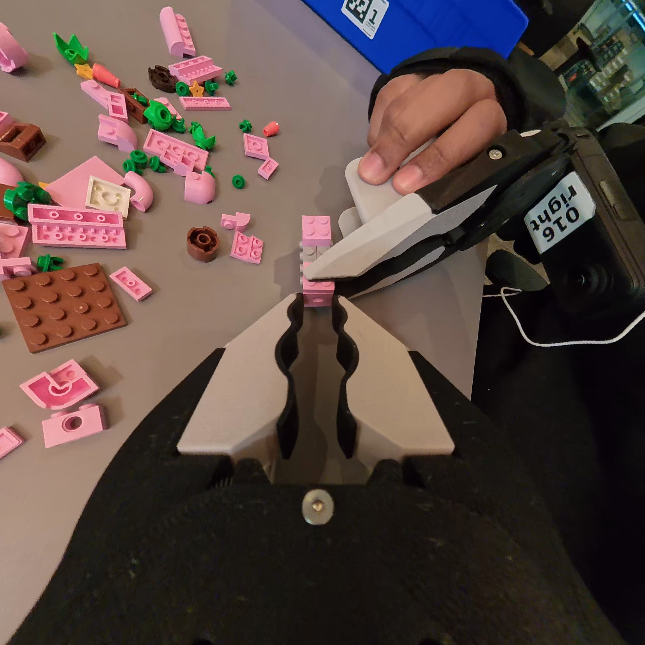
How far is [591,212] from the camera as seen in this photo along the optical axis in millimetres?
147

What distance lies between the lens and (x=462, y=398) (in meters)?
0.08

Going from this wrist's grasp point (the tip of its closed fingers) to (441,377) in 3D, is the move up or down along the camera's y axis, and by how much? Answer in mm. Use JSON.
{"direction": "down", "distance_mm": 32}

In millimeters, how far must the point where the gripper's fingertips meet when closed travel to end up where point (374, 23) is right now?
317

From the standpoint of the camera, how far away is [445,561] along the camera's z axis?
0.143 feet

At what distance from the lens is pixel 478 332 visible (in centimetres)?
24.8

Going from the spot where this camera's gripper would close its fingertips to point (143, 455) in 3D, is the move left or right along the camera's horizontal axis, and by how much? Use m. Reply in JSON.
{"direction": "left", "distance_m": 0.041}

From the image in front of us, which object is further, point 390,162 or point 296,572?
point 390,162

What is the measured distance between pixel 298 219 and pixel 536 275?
42.6 cm

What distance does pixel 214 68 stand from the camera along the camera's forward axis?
18.9 cm

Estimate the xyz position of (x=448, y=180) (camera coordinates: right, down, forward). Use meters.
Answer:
(0.057, -0.064, 0.122)

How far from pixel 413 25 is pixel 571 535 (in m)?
0.43

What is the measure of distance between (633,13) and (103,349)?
21.946ft

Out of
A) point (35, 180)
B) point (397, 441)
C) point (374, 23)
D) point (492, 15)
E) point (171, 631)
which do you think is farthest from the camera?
point (374, 23)

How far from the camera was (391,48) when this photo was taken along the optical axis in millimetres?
284

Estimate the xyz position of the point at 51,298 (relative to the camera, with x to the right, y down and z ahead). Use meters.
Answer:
(-0.111, -0.010, 0.112)

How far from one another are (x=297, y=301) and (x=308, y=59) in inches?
10.75

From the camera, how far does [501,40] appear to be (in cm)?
25.3

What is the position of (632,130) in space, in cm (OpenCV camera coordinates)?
(23.5, -14.6, 20.6)

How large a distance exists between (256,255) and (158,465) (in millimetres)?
123

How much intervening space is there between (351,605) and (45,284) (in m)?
0.15

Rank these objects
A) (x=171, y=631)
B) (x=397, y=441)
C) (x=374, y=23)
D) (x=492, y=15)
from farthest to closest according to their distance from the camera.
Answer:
1. (x=374, y=23)
2. (x=492, y=15)
3. (x=397, y=441)
4. (x=171, y=631)

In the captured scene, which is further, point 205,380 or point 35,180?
point 35,180

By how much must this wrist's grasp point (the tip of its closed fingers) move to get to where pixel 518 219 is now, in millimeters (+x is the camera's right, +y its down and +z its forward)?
(206, -94, 131)

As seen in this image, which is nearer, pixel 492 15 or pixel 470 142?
pixel 470 142

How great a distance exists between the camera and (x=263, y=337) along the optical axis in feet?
0.33

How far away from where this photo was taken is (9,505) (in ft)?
0.30
